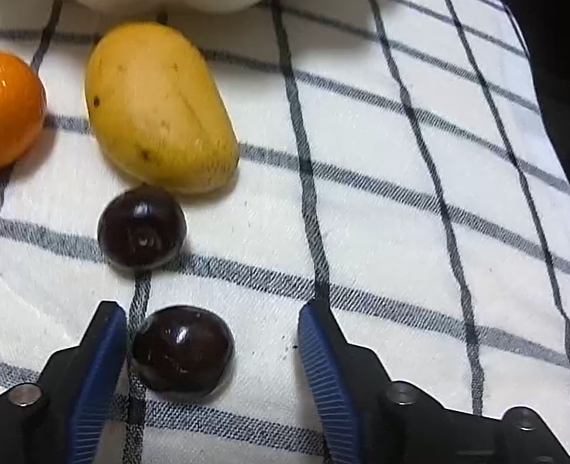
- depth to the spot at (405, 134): 18.9 cm
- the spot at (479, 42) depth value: 24.4 cm
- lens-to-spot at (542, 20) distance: 47.4 cm
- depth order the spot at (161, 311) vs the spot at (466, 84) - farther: the spot at (466, 84)
